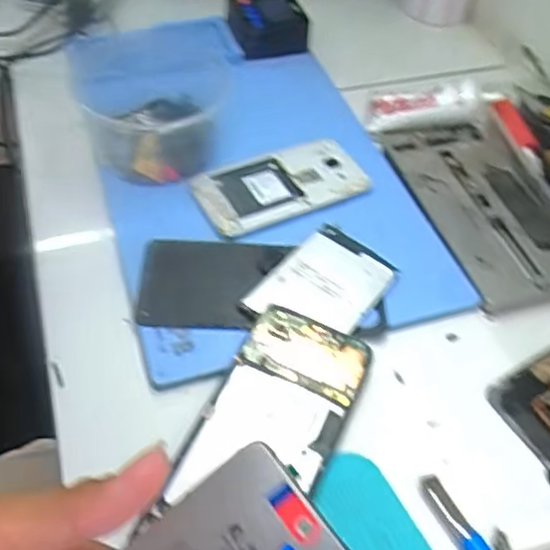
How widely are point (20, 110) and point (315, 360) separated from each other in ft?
1.07

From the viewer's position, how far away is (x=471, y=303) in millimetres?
431

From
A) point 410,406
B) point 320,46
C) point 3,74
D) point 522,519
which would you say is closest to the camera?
point 522,519

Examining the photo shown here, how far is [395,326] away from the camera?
0.42 metres

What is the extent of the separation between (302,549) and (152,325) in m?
0.20

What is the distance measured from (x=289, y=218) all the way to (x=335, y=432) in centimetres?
16.3

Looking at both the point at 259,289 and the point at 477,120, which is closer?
the point at 259,289

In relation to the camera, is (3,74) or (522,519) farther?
(3,74)

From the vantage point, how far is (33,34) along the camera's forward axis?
1.860 feet

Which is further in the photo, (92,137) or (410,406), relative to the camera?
(92,137)

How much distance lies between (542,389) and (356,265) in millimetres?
136

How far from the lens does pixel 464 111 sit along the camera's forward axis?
51.1cm

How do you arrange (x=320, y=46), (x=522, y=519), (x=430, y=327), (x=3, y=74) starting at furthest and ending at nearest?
(x=320, y=46)
(x=3, y=74)
(x=430, y=327)
(x=522, y=519)

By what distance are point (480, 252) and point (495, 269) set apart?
0.02 metres

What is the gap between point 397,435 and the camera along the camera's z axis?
36.7cm

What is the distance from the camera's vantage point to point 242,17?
57.0cm

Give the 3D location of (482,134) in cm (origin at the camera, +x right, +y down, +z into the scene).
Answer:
(17.1, -11.7, 52.7)

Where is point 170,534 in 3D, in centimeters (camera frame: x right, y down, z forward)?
(-3.6, 8.8, 22.5)

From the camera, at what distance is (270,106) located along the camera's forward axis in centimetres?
58.8

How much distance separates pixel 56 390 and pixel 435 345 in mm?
234

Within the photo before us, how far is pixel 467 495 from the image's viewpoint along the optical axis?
34.9 centimetres

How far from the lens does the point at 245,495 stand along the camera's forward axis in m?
0.23

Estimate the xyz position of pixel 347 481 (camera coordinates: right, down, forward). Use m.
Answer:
(0.038, 0.108, 0.346)
